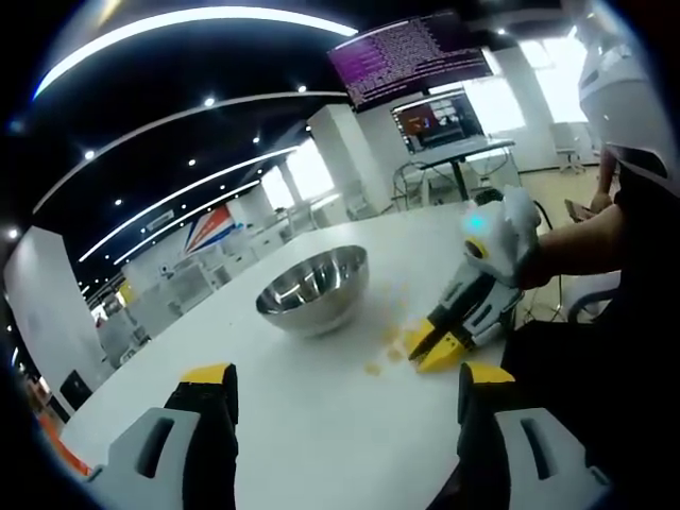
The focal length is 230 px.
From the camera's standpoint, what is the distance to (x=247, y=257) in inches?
94.90

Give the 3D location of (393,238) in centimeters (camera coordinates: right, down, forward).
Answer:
(13.2, -6.0, 63.6)

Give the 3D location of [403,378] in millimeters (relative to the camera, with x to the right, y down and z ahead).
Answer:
(61, 130, 216)

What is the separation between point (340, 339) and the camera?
1.064 feet

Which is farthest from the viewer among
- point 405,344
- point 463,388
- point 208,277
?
point 208,277

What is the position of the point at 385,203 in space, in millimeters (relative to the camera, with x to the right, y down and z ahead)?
(747, -1109, 4345)

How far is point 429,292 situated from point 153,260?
27.754 feet

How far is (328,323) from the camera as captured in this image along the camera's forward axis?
0.301 meters

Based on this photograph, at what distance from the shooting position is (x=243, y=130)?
336.8cm

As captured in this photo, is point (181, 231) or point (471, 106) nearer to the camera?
point (471, 106)

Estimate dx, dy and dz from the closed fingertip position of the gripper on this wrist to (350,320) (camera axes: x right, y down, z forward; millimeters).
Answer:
(7, 50, 238)

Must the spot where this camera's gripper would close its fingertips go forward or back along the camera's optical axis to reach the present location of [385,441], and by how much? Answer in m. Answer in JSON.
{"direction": "forward", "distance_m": 0.029}

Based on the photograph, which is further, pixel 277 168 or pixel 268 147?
pixel 277 168

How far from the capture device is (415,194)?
8.141ft

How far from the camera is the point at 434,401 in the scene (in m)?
0.173

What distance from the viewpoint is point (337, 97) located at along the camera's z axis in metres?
3.700

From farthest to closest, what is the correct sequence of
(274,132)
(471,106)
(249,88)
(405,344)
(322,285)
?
(274,132)
(249,88)
(471,106)
(322,285)
(405,344)

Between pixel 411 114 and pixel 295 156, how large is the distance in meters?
4.843

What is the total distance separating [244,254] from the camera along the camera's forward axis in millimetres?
2407

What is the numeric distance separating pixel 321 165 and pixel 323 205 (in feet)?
7.104

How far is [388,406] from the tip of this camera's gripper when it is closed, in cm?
12.5

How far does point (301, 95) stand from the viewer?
296.3 centimetres

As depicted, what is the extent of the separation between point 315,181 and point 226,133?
7.765 feet

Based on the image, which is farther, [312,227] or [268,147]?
[268,147]

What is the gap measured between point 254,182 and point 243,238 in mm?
3782

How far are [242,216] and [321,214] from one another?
393.0 centimetres

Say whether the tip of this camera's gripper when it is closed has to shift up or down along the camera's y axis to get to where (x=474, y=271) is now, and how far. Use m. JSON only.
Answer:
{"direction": "up", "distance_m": 0.037}
